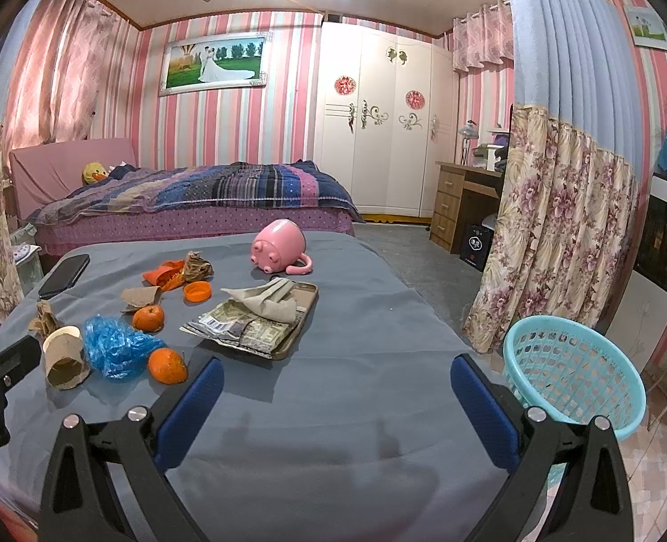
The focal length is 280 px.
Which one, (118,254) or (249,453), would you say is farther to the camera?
(118,254)

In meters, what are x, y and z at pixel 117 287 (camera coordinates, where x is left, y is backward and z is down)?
(0.353, -0.348, 0.025)

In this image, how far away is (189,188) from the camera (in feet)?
4.01

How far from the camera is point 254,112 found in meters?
2.69

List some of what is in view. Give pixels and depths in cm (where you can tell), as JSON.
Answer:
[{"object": "teal basket", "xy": [572, 376]}, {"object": "cloth", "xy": [278, 304], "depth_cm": 28.3}]

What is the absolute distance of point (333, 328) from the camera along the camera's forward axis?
0.31 m

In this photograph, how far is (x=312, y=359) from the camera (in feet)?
0.87

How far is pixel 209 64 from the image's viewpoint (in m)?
2.29

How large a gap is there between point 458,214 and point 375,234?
2.495ft

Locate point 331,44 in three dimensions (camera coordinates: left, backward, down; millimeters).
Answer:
(20, -2024, -2216)

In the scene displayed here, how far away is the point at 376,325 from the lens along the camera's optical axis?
1.058 feet

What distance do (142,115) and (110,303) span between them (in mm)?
3455

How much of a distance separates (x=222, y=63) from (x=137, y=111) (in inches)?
47.22

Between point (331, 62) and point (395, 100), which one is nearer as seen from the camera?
point (331, 62)

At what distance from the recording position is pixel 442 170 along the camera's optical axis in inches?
85.31

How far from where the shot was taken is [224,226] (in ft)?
4.10

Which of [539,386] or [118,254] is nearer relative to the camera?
[539,386]

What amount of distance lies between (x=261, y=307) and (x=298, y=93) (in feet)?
10.53
